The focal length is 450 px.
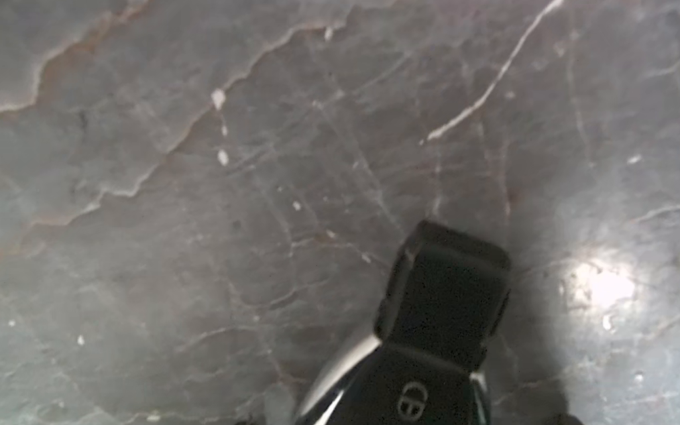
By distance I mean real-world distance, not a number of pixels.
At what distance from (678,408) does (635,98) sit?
60 mm

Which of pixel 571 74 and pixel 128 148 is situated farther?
pixel 128 148

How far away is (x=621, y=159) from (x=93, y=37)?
9.1 cm

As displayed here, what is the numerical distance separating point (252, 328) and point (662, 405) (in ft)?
0.275

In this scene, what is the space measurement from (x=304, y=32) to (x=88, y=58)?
3.8 centimetres

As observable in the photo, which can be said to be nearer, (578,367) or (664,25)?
(664,25)

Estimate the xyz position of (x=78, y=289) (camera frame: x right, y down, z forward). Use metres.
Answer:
(-0.051, 0.014, 0.100)

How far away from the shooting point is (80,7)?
0.080 meters

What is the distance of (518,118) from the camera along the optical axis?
7.1cm

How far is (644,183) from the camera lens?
70 mm

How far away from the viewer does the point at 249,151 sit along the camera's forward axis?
0.271 ft

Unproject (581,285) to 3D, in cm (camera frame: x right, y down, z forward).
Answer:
(4.5, 1.3, 7.8)

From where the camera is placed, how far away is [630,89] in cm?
6.6

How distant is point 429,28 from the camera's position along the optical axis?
70mm

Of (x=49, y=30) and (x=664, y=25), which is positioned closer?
(x=664, y=25)

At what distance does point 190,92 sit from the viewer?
8.1 cm

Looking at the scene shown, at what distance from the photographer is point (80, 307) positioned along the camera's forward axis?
10.2 centimetres

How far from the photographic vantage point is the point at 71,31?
8.2 centimetres

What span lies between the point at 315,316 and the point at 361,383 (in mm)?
17

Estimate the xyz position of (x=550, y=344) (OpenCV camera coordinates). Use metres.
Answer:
(0.042, 0.024, 0.084)

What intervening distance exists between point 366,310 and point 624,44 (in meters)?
0.063
